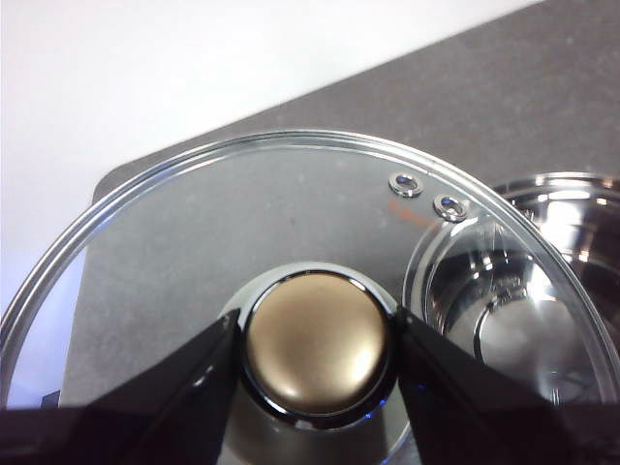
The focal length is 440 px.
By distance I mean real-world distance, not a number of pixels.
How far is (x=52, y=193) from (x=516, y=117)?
0.824 meters

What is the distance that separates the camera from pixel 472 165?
23.73 inches

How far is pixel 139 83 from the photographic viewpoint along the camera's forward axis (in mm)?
731

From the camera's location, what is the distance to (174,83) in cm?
74.5

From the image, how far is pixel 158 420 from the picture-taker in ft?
0.246

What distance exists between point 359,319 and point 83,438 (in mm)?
68

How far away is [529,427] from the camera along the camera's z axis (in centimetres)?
6.1

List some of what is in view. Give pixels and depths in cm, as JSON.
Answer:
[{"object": "lid", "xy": [292, 214], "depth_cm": 59.5}]

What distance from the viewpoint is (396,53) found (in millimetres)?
798

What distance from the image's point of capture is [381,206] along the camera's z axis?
1.770 feet

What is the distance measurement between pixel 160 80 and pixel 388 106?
0.382m

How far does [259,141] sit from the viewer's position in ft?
0.656

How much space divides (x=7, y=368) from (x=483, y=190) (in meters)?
0.200

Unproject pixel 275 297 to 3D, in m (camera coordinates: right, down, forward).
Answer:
(-0.011, 0.017, 0.113)

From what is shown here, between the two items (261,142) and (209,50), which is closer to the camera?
(261,142)

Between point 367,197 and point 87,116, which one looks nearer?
point 367,197

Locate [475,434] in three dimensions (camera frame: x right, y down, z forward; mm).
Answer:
(27, 35, 77)

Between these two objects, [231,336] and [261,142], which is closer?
[231,336]
